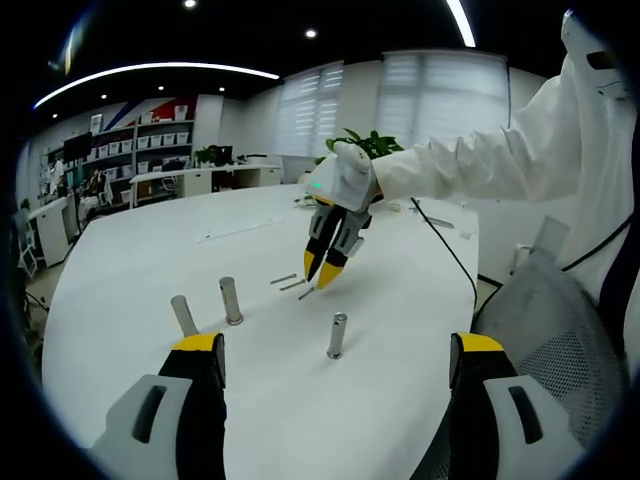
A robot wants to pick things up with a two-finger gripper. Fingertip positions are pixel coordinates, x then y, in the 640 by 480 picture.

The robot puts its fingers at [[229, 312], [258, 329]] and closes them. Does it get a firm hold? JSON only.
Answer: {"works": false, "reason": "misses"}

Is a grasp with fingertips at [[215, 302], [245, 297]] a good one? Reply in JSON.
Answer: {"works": true}

